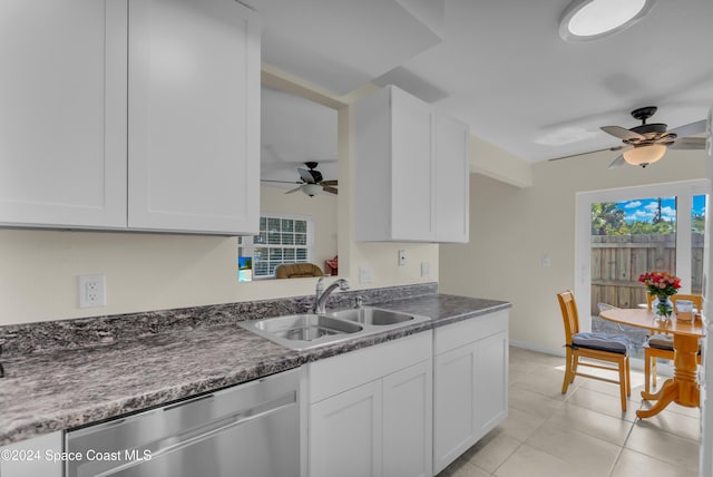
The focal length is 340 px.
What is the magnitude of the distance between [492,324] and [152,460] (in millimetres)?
1971

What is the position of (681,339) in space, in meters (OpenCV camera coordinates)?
(2.36, 0.73, 2.46)

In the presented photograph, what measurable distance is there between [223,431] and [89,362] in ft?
1.64

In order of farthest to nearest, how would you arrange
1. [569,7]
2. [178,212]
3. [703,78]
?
[703,78] → [569,7] → [178,212]

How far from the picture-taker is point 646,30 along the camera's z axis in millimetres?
1725

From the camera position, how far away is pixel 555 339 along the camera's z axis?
4.07m

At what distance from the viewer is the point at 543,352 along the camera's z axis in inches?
164

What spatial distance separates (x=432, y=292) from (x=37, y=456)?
8.10 ft

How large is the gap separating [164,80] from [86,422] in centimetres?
109

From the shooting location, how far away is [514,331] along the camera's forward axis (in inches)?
176

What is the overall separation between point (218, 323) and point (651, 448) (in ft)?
9.23

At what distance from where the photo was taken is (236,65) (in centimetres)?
140

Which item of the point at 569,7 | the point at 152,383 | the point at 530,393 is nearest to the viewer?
the point at 152,383

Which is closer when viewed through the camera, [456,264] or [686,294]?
[686,294]

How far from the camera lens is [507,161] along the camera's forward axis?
3.88 metres

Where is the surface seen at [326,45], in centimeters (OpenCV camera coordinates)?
(-14, -93, 163)

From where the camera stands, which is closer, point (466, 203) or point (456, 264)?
point (466, 203)

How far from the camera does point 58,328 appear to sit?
124 centimetres

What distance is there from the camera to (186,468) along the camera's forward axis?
95 cm

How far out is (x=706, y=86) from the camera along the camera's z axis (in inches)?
89.7

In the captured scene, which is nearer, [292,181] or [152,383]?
[152,383]

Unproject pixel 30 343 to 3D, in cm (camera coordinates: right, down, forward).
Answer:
(-115, 37, 119)

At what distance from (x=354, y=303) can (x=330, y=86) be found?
1.35 m
